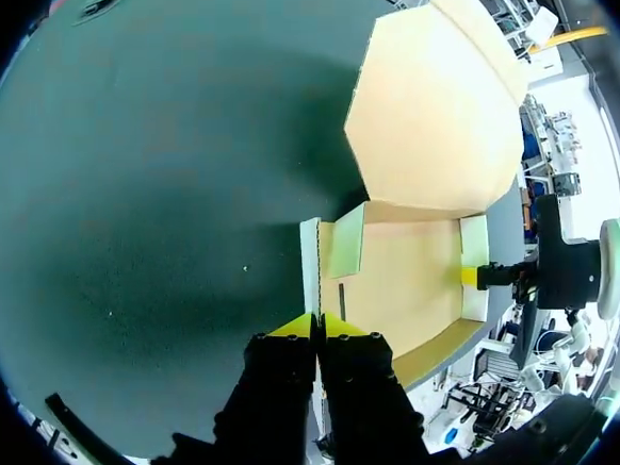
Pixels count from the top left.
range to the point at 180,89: 12.1 cm
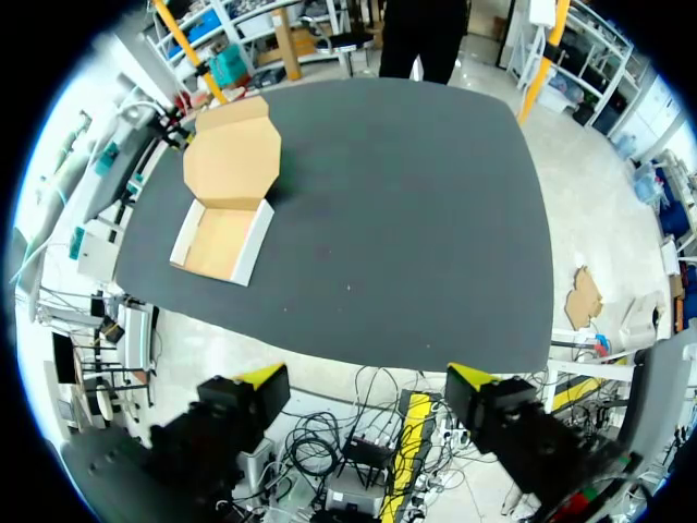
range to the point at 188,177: 33.1 cm
